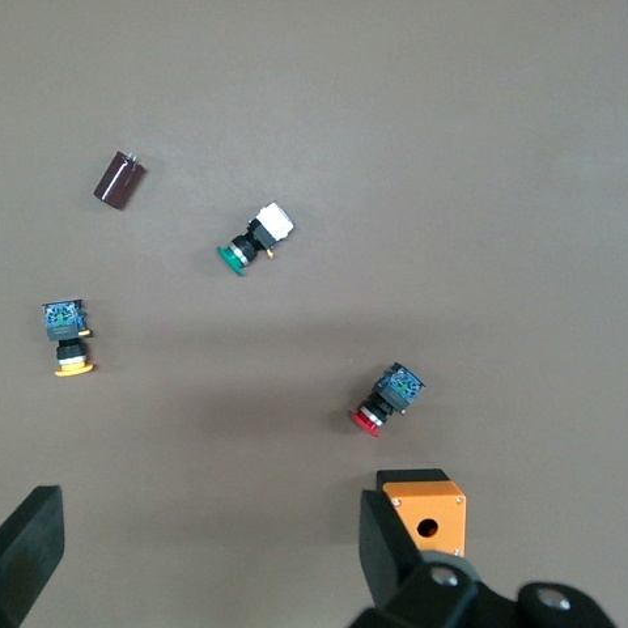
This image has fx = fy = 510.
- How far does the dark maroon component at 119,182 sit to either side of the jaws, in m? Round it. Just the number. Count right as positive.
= -0.12
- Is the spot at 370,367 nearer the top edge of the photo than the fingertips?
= Yes.
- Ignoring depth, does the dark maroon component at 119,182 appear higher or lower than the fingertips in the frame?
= Higher.
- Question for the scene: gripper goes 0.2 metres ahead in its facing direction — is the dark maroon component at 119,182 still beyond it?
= Yes.
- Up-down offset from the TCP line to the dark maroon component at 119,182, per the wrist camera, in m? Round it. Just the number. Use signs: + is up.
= +0.15
